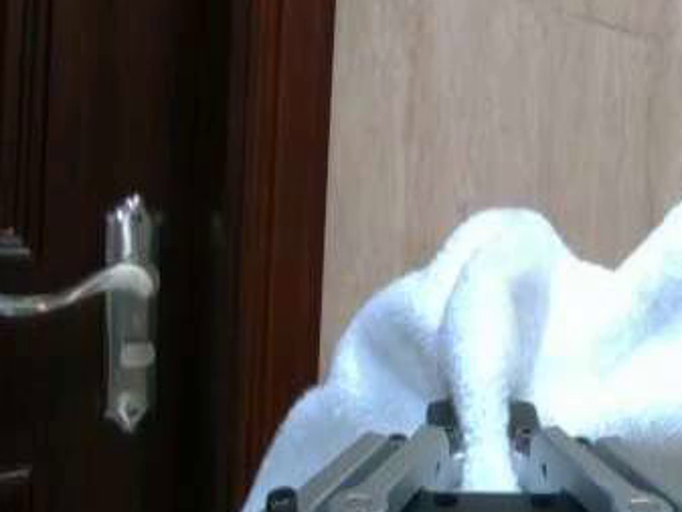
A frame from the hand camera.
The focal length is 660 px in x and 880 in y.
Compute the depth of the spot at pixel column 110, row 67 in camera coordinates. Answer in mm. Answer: Estimated at 552 millimetres.
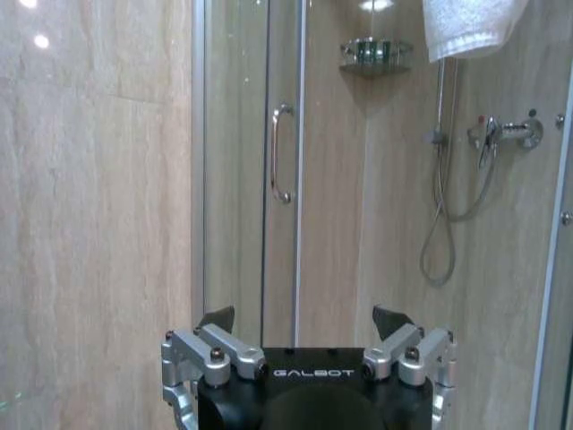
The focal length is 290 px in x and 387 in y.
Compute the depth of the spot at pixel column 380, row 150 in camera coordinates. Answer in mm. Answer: Estimated at 1370 millimetres.
